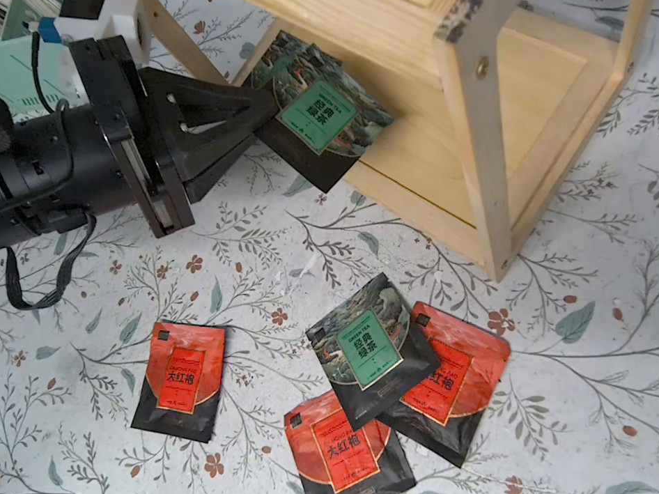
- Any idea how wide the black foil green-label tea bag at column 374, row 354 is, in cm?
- 7.7 cm or so.
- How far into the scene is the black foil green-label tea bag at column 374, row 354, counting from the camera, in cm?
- Approximately 35.6 cm.
